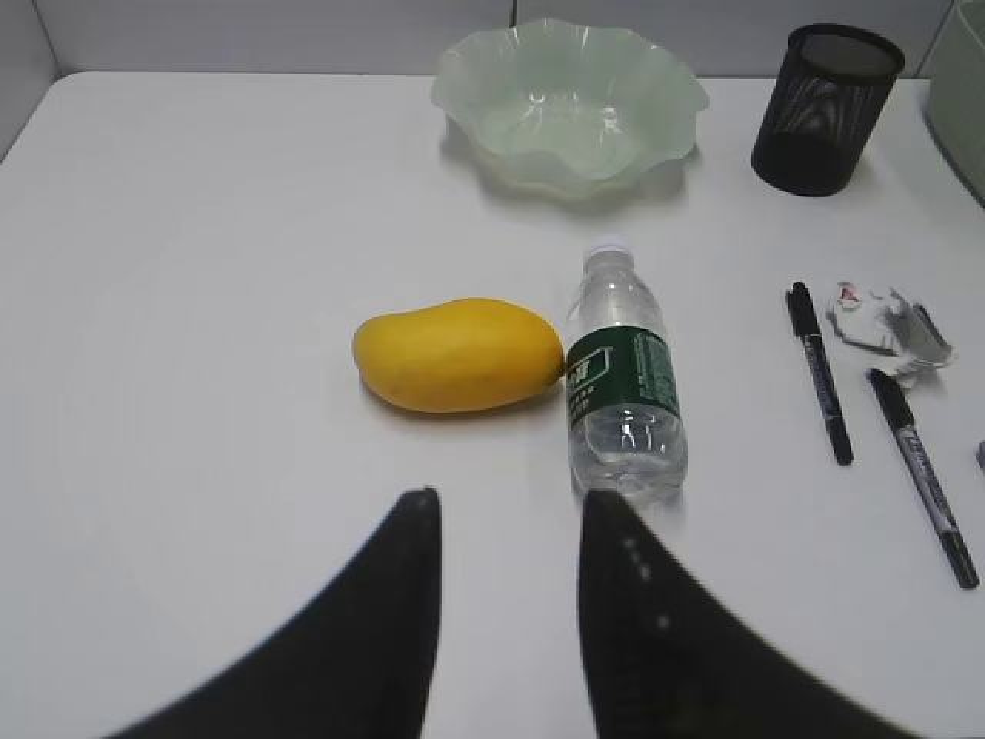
Q1. Sideways move to line up with the pen near (898, 414), please. Measure in cm. Round it. Count right as positive.
A1. 23

Q2. Give the distance from the end effector fingertips to the bottle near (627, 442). Measure in cm. Round it.
A2. 26

Q3. How far must you still advance to be level with the pen near (898, 414) (cm)? Round it.
A3. 31

Q4. In 3D, how far are the fingertips from the mango (cm)? Round it.
A4. 29

